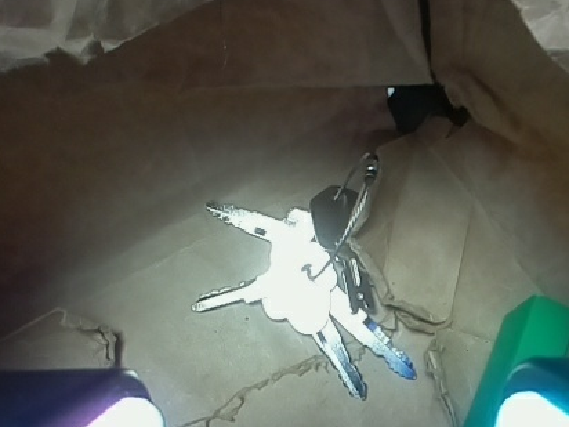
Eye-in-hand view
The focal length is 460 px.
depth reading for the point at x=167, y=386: 16 cm
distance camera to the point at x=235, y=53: 14 cm
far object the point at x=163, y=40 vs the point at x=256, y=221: the point at x=256, y=221
